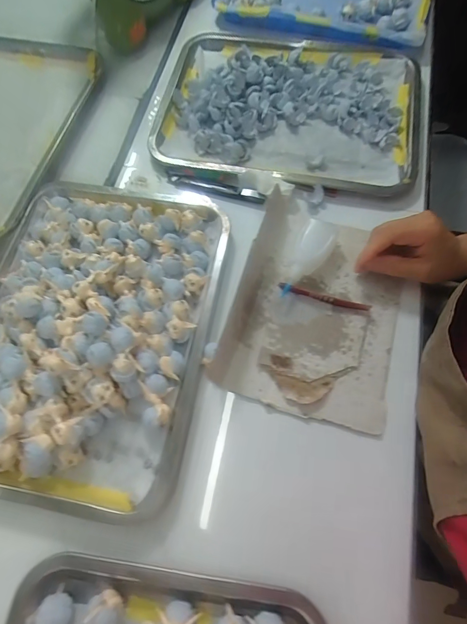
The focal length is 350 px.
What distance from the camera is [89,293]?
361 millimetres

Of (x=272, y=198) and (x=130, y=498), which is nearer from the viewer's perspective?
(x=130, y=498)

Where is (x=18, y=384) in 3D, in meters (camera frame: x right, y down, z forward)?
(-0.203, 0.068, 0.327)

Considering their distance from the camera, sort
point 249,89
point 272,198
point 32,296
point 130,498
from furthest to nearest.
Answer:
point 249,89 > point 272,198 > point 32,296 > point 130,498

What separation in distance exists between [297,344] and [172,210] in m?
0.213

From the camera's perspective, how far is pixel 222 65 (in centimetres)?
50.3

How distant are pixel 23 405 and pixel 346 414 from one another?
309mm

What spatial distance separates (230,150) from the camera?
451 mm

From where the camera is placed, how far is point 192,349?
36.6 centimetres

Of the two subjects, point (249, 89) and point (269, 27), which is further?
point (269, 27)

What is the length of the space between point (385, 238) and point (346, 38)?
37.9 centimetres

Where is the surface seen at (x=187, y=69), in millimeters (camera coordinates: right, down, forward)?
(-70, -366, 523)

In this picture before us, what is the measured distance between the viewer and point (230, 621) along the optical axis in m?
0.276

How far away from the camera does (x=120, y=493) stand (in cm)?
32.4

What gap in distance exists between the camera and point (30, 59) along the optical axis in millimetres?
523

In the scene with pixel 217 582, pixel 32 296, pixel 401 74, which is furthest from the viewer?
pixel 401 74

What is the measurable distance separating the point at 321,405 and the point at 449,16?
718 mm

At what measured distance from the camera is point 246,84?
1.549ft

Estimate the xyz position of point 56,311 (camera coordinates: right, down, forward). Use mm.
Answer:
(-185, -1, 362)

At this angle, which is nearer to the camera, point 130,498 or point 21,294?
point 130,498

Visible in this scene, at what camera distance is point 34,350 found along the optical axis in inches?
13.45

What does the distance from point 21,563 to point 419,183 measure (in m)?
0.592

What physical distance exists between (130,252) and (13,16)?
44.6 centimetres
